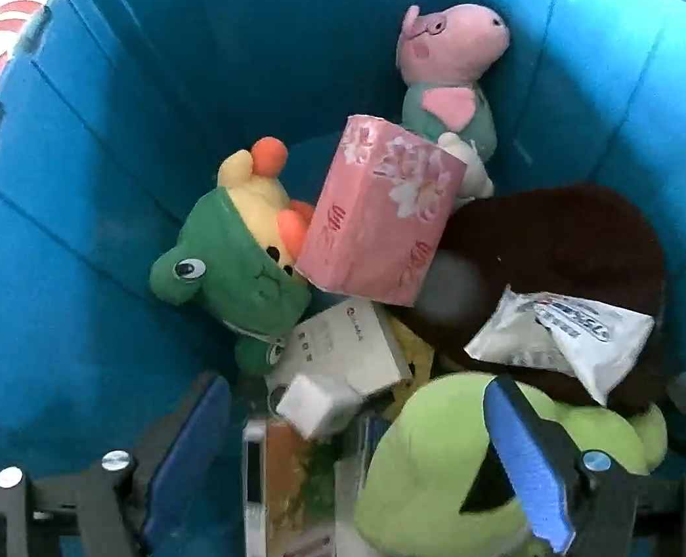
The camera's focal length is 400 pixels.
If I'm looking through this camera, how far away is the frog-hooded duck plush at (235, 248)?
It's roughly 10.0in from the lens.
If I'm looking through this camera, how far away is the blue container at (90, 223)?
It's roughly 8.0in from the lens.
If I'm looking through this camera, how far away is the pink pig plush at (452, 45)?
It's roughly 11.9in from the lens.
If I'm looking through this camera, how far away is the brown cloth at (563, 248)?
It's roughly 9.6in from the lens.
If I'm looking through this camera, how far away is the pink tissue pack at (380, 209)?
It's roughly 10.0in from the lens.
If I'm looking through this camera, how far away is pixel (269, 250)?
It's roughly 10.8in from the lens.
